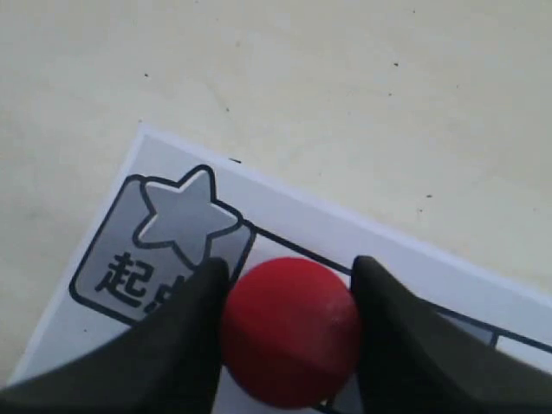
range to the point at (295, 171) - 161 millimetres
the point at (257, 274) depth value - 106 millimetres
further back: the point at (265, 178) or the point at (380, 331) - the point at (265, 178)
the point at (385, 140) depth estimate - 164 millimetres
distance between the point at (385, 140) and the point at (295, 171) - 37 millimetres
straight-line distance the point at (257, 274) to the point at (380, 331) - 32 millimetres
